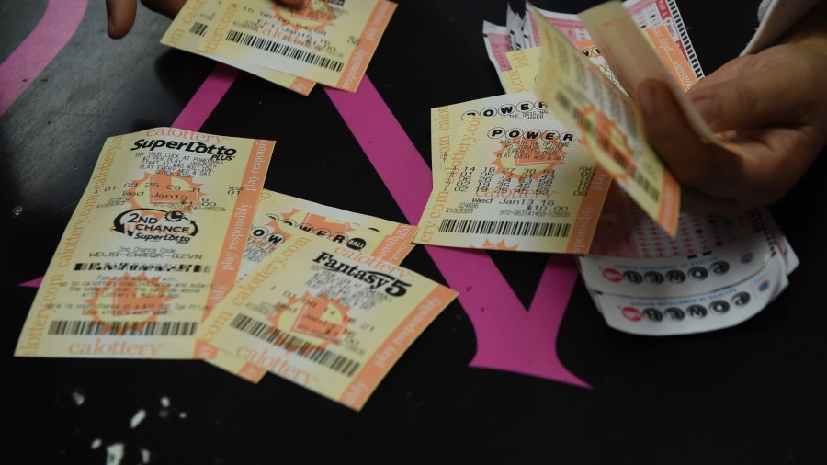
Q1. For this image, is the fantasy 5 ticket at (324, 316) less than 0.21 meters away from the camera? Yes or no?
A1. no

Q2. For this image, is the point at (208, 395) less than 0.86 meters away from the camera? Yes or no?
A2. yes

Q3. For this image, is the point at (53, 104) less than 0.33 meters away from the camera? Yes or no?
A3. no

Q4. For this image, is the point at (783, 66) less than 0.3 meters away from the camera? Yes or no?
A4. no

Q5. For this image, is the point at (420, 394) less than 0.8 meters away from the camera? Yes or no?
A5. yes

